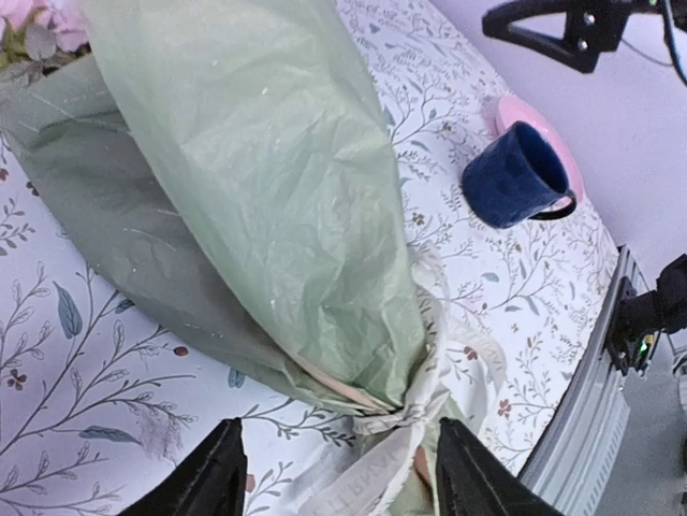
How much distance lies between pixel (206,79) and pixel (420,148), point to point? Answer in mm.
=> 273 mm.
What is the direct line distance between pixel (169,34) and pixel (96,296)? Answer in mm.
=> 146 mm.
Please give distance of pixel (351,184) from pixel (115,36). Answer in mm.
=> 127 mm.
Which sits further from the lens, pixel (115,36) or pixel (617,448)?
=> Pixel (617,448).
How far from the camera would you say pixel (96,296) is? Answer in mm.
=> 177 mm.
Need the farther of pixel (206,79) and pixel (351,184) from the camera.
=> Pixel (351,184).
